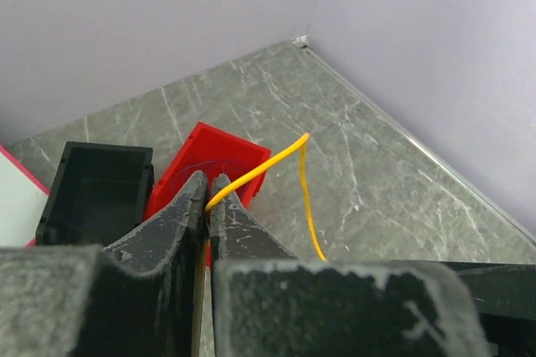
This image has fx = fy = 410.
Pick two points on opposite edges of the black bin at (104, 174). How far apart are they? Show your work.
Real size ≈ 12.1 cm
Edge pixels: (50, 193), (147, 200)
Size in the image = √((147 - 50)² + (200 - 193)²) = 97 px
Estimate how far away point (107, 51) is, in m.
0.65
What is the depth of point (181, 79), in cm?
79.6
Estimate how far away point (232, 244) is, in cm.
8.3
